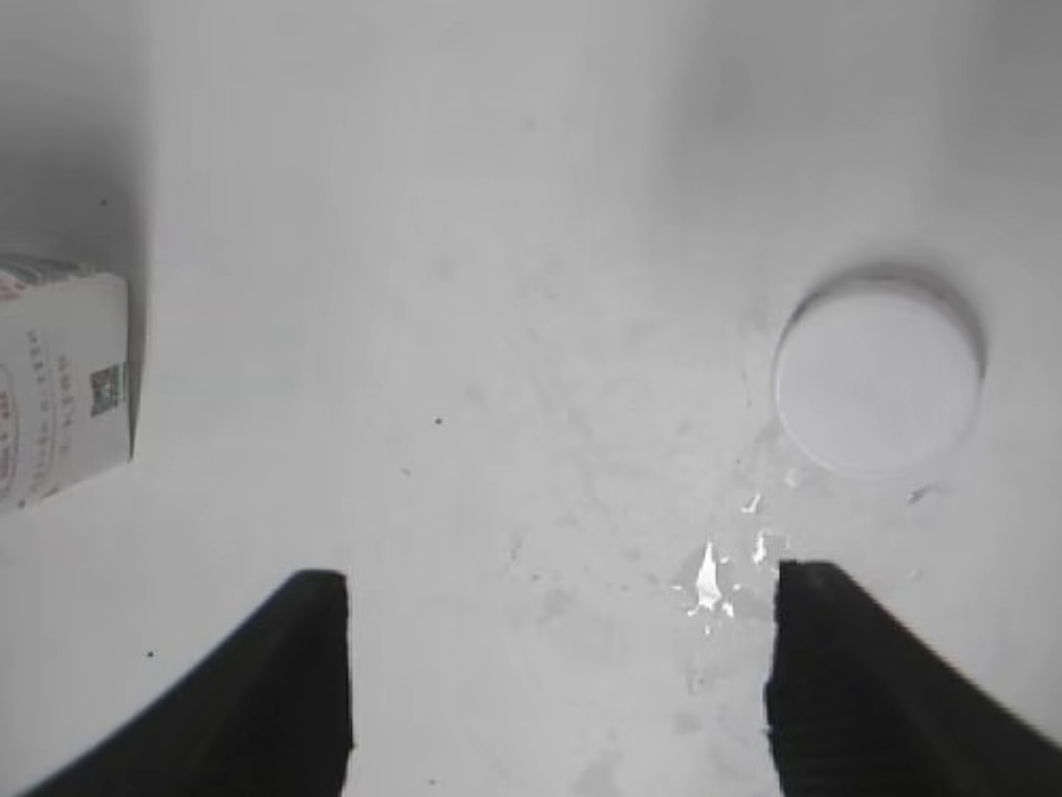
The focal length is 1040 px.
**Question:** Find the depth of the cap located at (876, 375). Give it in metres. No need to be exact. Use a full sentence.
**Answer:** In this image, the depth of the cap located at (876, 375) is roughly 0.21 m.

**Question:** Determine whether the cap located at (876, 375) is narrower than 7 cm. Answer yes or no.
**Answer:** Yes.

